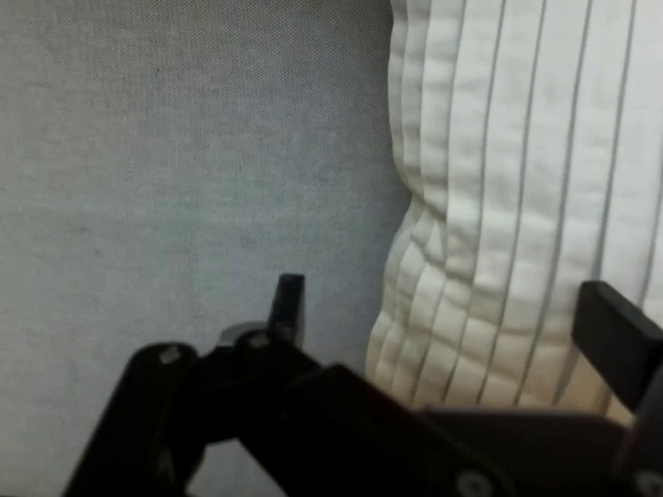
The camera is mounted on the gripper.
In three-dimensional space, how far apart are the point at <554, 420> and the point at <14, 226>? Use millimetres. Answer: 369 millimetres.
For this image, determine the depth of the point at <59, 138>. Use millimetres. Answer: 322 millimetres.
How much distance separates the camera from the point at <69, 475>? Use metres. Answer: 0.465 metres.
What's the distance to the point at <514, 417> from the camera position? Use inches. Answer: 3.7 inches.
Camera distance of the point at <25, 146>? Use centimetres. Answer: 32.5 centimetres.
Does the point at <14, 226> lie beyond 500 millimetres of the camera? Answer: No.
